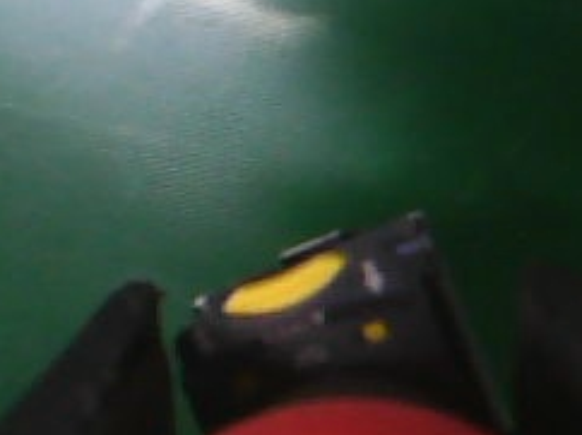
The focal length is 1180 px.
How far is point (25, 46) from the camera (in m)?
0.191
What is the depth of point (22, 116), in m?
0.192
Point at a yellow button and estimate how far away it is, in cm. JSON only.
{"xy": [294, 284], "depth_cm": 10.7}
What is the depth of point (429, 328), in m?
0.105
